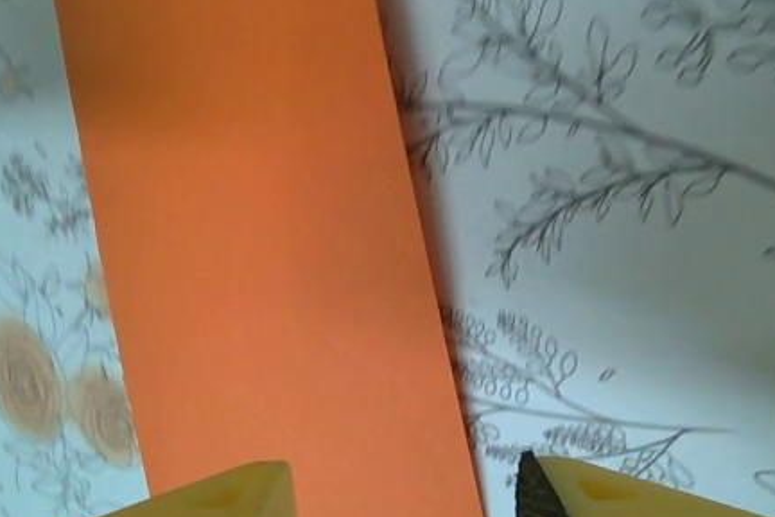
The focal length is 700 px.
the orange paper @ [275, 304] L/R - Left.
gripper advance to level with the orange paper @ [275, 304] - 6.2 cm.
